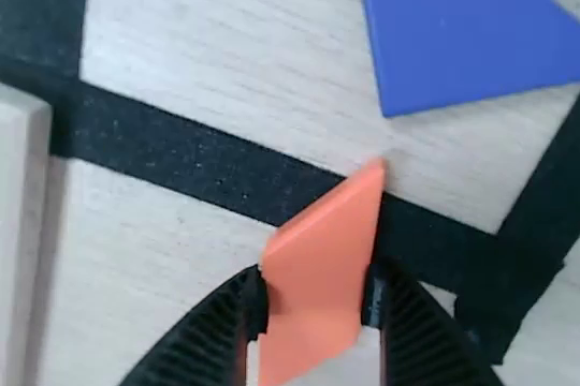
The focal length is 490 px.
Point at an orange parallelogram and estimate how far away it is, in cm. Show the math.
Position in the image: (323, 254)
Edge pixels: (259, 265), (363, 283)
Span in pixels = √((363 − 259)² + (283 − 265)²) = 106 px
Real span ≈ 2.6 cm
Depth = focal length × real span ÷ span in pixels = 490 × 2.6 ÷ 106 = 12.0 cm
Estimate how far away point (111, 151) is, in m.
0.112
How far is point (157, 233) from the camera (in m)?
0.121
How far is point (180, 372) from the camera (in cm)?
9.1
